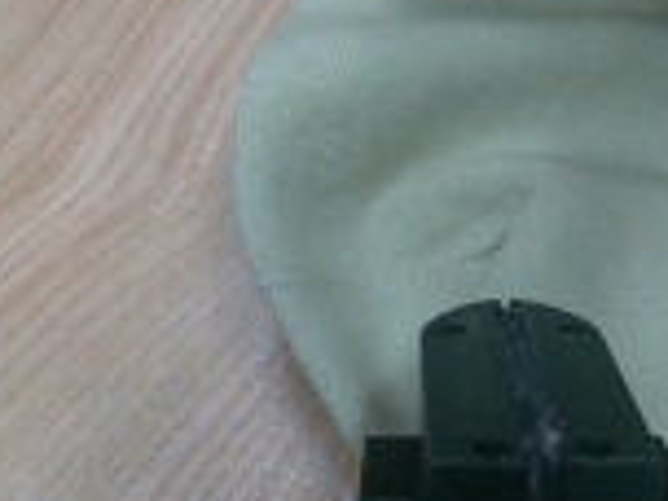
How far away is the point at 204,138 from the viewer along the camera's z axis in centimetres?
14.2

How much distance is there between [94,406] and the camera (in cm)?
12.1

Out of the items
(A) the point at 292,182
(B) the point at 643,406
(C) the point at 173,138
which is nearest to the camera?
(B) the point at 643,406

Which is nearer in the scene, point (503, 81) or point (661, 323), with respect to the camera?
point (661, 323)

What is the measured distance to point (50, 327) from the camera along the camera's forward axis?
128mm

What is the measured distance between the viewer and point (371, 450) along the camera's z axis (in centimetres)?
8.4

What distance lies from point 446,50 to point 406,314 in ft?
0.129

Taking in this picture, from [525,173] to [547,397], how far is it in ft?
0.136

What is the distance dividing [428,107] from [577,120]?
0.062 ft

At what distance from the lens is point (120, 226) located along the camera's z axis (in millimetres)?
136

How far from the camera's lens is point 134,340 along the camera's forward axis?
4.94 inches

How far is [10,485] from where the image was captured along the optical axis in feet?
0.383

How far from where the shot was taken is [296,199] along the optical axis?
11.5 centimetres

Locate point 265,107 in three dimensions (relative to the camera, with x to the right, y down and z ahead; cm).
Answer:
(-0.8, -1.8, 12.3)

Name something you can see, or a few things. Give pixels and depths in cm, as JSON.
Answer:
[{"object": "sock", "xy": [560, 112], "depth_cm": 12.1}]

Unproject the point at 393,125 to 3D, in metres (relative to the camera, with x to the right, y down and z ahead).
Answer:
(0.008, -0.015, 0.120)

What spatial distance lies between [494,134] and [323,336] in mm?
35

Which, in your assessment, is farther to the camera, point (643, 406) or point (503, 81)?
point (503, 81)
